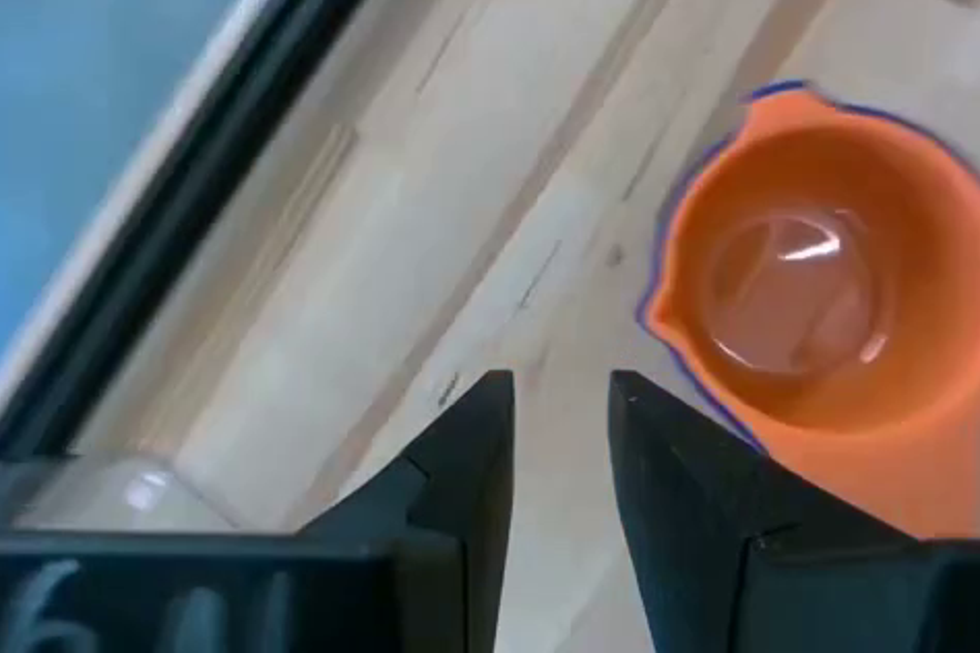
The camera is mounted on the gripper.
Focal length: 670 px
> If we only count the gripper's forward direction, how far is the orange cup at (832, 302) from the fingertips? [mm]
84 mm more.
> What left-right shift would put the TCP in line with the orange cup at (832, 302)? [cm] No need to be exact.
Just about 8 cm to the right.
